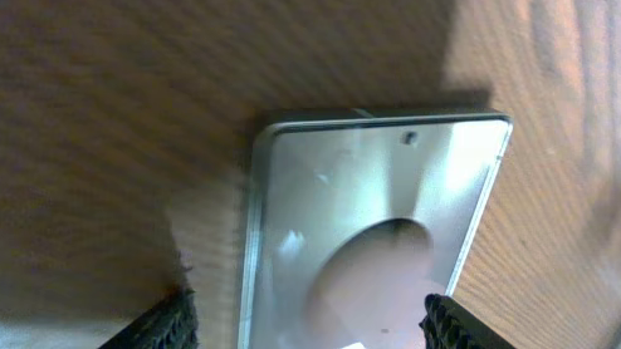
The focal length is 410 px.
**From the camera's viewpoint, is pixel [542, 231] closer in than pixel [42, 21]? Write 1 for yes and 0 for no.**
0

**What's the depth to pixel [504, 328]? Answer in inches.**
8.7 in

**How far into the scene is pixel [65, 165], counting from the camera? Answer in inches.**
2.8 in

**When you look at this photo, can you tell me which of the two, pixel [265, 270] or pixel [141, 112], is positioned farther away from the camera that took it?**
pixel [265, 270]

